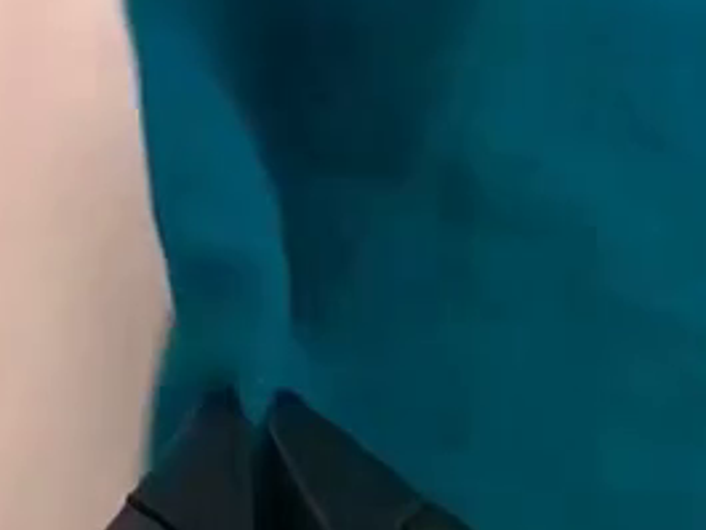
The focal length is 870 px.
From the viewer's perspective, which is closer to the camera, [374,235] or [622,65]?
[374,235]

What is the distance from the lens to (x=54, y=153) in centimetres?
20.3

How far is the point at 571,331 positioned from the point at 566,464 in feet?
0.10

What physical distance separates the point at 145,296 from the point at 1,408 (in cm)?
4.1

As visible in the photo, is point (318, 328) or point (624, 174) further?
point (624, 174)

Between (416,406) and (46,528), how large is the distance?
8.4 cm

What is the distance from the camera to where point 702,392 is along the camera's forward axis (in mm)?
212

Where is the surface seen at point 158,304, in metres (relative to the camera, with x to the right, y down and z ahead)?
(-0.044, 0.009, 0.193)

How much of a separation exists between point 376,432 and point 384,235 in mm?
48

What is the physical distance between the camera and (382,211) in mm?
212

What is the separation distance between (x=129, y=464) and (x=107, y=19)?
11.8 cm

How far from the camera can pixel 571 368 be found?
20.8 centimetres

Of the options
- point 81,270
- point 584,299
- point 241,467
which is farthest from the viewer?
point 584,299

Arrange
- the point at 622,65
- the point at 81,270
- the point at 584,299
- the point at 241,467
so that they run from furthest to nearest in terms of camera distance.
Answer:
1. the point at 622,65
2. the point at 584,299
3. the point at 81,270
4. the point at 241,467

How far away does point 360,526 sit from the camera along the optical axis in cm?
7.2

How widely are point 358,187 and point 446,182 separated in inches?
0.98

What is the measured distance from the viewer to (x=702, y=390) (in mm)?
212

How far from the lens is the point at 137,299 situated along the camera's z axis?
0.19m

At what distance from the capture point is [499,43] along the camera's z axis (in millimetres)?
242

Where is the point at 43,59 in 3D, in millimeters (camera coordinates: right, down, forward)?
(-80, -53, 214)

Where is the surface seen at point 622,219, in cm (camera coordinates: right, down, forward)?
(6.3, -1.1, 22.7)

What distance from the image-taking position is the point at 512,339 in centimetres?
20.8
